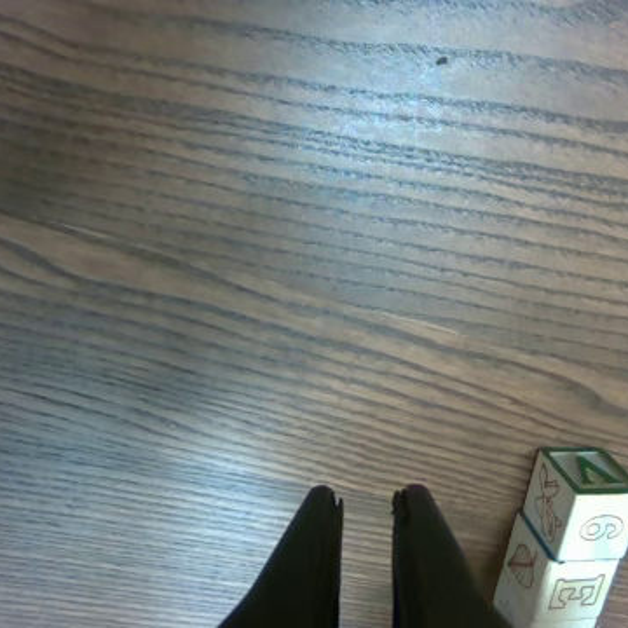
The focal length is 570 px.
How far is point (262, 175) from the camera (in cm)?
17.0
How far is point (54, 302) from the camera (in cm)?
17.2
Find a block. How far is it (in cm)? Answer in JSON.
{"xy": [585, 499], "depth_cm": 20.1}
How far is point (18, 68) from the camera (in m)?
0.149
